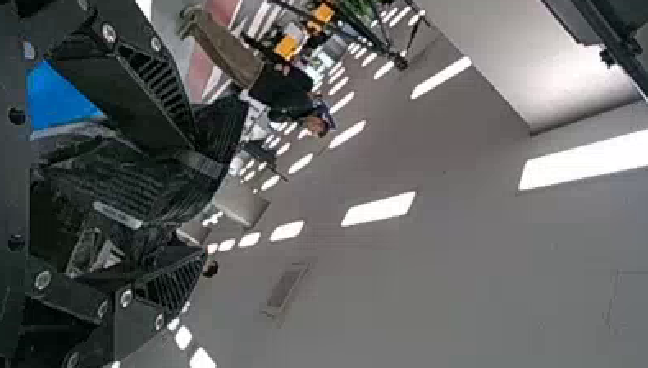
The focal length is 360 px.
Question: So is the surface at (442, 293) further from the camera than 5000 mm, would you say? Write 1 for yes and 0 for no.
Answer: 0

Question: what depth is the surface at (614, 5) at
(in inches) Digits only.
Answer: 48.8

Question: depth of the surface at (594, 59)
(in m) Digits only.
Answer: 2.058

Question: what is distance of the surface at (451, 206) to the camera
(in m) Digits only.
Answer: 2.938

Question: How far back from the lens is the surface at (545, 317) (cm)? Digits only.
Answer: 174.7

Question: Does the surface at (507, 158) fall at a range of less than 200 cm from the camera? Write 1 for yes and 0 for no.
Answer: 0

